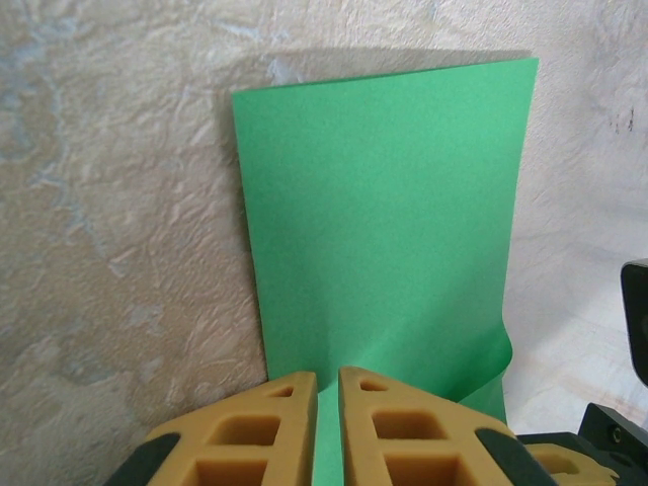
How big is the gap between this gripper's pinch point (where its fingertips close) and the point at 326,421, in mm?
15

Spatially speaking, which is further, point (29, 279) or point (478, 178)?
point (478, 178)

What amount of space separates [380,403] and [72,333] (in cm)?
5.2

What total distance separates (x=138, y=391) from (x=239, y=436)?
20 mm

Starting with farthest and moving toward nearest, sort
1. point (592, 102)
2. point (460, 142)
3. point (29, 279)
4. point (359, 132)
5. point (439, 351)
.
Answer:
point (592, 102)
point (439, 351)
point (460, 142)
point (359, 132)
point (29, 279)

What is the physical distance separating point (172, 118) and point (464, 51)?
0.241 ft

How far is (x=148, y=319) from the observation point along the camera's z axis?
0.065 meters

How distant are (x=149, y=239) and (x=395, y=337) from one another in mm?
73

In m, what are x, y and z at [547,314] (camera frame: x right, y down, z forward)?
(0.105, 0.034, 0.181)

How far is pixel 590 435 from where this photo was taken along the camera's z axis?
146 mm

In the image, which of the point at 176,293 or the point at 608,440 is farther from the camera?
the point at 608,440

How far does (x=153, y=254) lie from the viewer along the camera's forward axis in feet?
0.204

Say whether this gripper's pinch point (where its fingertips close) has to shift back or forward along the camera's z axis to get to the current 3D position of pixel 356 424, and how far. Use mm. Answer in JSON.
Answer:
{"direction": "back", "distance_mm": 28}

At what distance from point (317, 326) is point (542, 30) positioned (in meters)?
0.107

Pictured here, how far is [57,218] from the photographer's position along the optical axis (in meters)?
0.053

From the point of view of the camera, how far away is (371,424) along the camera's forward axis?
0.065 metres

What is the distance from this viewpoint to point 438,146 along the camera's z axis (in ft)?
0.320

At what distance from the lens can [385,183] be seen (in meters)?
0.090

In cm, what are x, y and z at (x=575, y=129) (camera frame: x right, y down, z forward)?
(9.6, -4.2, 14.6)

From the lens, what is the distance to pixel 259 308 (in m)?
0.078

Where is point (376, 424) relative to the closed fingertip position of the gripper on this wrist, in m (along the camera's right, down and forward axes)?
(0.009, -0.002, -0.024)

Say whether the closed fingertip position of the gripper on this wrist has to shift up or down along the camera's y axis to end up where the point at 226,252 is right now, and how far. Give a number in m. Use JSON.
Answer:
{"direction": "up", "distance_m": 0.032}

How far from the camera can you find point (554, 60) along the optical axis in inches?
4.86

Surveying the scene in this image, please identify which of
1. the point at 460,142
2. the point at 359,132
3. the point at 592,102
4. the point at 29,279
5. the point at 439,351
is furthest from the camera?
the point at 592,102

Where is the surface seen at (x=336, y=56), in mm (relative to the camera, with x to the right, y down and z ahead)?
(3, -34, 73)

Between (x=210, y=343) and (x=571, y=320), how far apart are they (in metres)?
0.204
